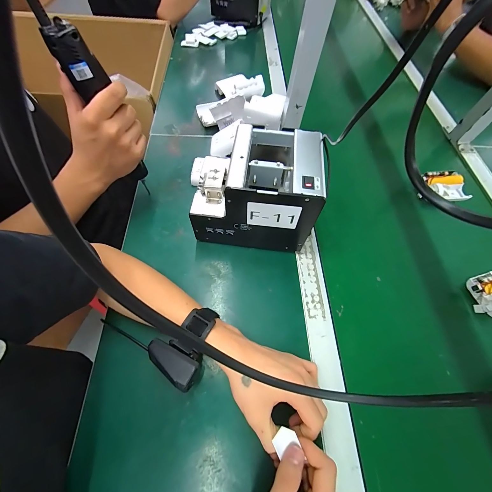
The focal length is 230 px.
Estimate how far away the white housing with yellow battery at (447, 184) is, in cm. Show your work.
Edge pixels: (422, 175), (472, 197)
True span ~ 11.4 cm
Span in pixels = sqrt((472 - 422)**2 + (197 - 175)**2) = 55 px
Depth = focal length * true span / span in pixels = 230 * 11.4 / 55 = 47.7 cm
